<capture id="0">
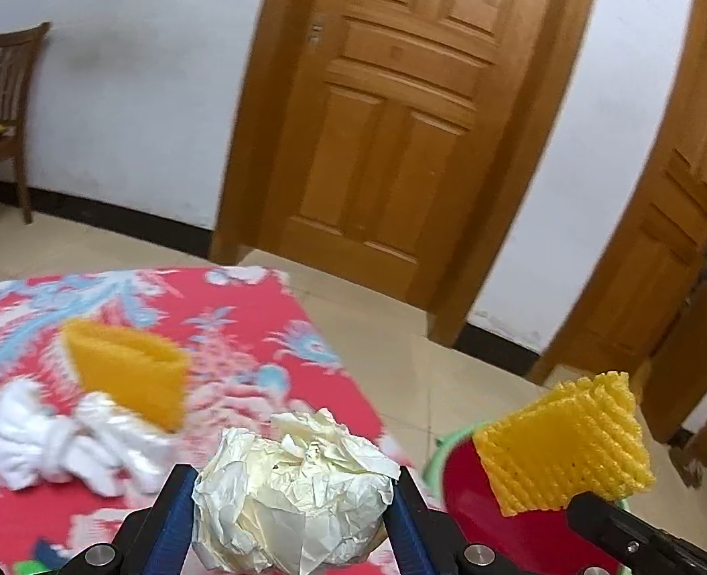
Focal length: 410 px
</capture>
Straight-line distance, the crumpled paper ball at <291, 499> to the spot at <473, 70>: 1.56 metres.
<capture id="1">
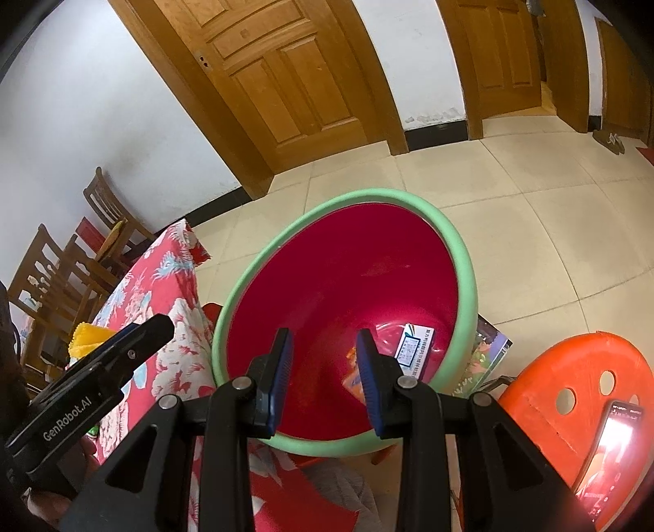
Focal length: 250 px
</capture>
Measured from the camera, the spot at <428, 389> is 0.07 metres away.
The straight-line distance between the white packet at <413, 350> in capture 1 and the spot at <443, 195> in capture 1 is 0.80 metres.
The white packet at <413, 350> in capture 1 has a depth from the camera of 0.36 metres.
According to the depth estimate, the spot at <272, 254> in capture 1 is 0.30 metres from the camera.
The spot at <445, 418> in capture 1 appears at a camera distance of 0.06 metres.
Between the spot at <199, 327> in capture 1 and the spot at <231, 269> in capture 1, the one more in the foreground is the spot at <199, 327> in capture 1.
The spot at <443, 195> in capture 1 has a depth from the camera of 0.92 metres.
